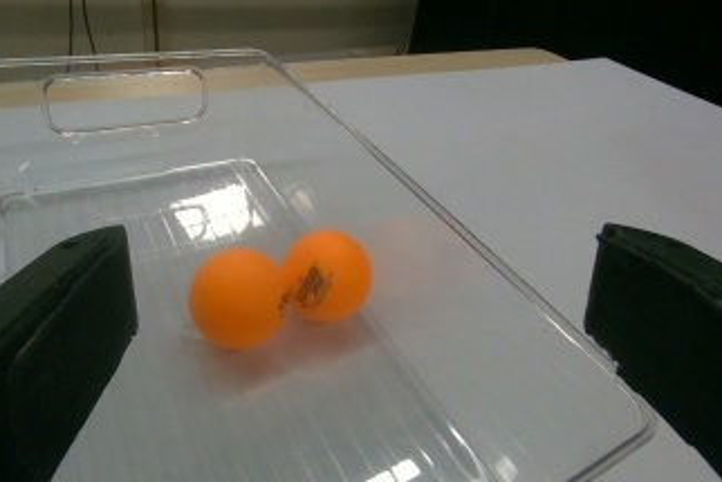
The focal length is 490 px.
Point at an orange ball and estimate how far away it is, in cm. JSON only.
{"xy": [236, 288], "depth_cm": 18.8}
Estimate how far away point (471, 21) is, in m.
1.386
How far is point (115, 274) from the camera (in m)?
0.080
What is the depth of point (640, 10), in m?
0.999
